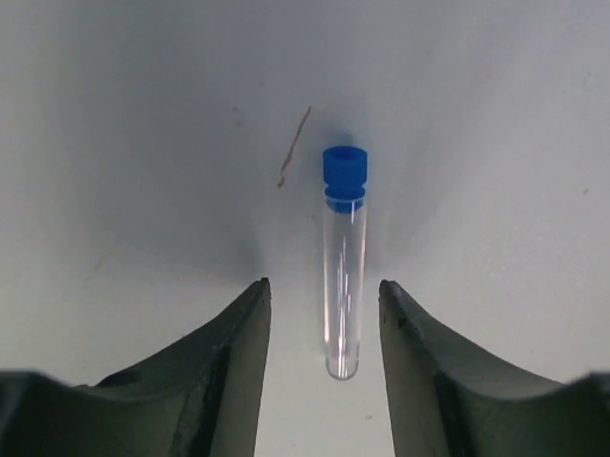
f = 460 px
Prompt: Would the blue-capped tube go between two walls 2.9 cm apart? Format: JSON
Response: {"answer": true}

